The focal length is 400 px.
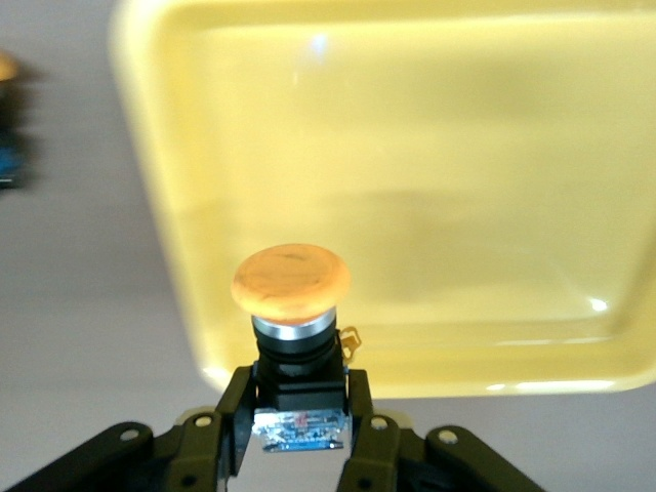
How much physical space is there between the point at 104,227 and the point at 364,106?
17.5 centimetres

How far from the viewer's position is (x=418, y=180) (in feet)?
0.77

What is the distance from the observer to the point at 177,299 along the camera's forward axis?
27.4 centimetres

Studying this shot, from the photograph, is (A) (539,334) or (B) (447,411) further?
(B) (447,411)

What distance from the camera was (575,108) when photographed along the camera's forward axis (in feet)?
0.70

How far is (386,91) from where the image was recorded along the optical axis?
0.686ft

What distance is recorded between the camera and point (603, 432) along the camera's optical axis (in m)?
0.35

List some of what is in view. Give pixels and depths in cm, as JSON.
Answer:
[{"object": "tray", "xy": [431, 154], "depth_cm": 22.6}, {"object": "orange-yellow cap", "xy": [292, 282], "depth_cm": 12.8}]

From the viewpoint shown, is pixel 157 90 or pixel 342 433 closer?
pixel 342 433

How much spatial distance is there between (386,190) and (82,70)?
17.4cm

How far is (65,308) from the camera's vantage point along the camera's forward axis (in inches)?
10.87

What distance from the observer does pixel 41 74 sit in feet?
0.66

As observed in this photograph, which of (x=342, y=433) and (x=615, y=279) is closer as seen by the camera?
(x=342, y=433)

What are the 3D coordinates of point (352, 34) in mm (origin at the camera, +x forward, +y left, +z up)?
(195, -11, 106)

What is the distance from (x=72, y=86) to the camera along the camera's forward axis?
0.20 meters

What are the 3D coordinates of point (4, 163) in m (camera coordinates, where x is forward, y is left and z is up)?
(0.216, 0.179, 0.046)

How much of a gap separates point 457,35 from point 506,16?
2.4 centimetres
